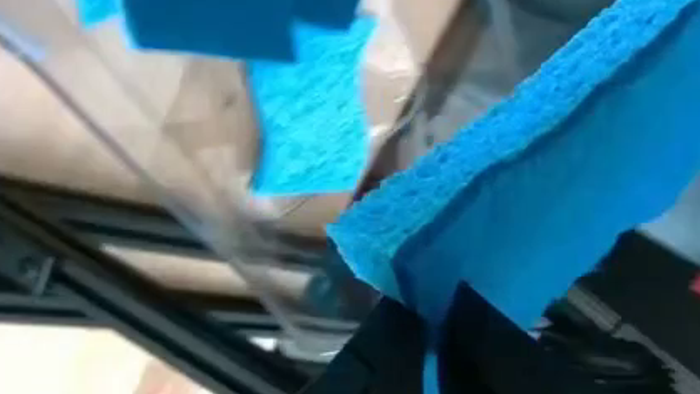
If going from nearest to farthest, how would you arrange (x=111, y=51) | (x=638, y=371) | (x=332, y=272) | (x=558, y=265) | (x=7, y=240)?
(x=558, y=265) → (x=7, y=240) → (x=111, y=51) → (x=332, y=272) → (x=638, y=371)

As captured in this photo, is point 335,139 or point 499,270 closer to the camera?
point 499,270

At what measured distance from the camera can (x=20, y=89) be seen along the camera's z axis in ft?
0.800

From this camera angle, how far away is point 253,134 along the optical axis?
314 millimetres

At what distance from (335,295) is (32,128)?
7.96 inches

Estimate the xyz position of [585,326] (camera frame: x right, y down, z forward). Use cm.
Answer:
(21.5, 11.8, 48.7)

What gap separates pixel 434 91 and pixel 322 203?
10.6 cm

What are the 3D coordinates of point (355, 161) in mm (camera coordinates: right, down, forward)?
(4, -22, 343)

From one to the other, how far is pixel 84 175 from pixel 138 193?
2.9cm

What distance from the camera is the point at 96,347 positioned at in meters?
0.325

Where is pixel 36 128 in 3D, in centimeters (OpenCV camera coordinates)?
(-14.7, -3.2, 25.5)

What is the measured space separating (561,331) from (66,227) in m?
0.421

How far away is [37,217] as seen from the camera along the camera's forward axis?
0.241 meters

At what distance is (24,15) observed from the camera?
0.757 feet

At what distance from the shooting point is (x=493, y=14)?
0.355 m

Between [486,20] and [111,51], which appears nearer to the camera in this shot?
[111,51]

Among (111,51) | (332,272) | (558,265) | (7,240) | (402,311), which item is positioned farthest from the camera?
(332,272)

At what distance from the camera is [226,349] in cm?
22.4

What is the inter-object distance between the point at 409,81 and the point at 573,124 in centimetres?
26.0

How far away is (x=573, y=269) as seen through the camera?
0.120m

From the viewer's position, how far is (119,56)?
25.8 centimetres

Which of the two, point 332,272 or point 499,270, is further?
point 332,272

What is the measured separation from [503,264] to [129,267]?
183mm
